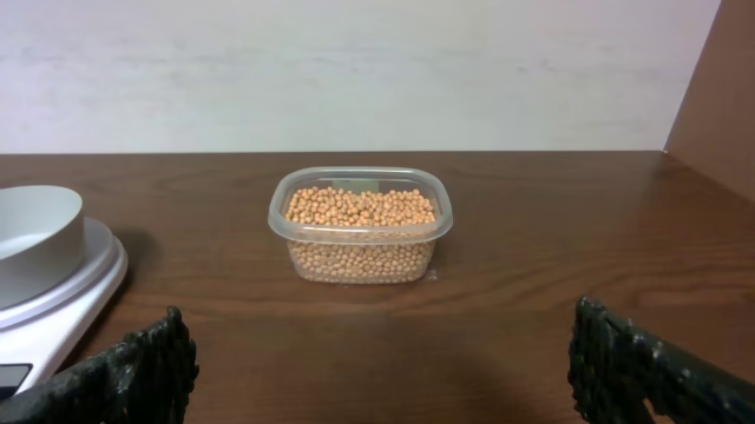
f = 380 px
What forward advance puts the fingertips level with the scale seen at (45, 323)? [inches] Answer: The gripper's remaining advance to be level with the scale seen at (45, 323) is 5.7 in.
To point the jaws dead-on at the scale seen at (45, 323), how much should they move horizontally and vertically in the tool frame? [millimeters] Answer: In the gripper's frame, pointing the fingers straight at the scale seen at (45, 323) calls for a shift of 242 mm left and 120 mm down.
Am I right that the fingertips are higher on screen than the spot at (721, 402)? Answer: Yes.
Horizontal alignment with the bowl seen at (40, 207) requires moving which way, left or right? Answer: With respect to the fingers, the bowl seen at (40, 207) is located on the left.
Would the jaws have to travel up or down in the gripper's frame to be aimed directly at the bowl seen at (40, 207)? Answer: For pointing at the bowl seen at (40, 207), the required vertical shift in the gripper's frame is down.
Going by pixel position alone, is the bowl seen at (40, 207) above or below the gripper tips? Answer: In the image, the bowl seen at (40, 207) is above the gripper tips.
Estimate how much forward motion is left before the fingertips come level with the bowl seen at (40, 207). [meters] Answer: Only counting the approach direction, the bowl seen at (40, 207) is forward of the fingertip plane by 0.224 m.
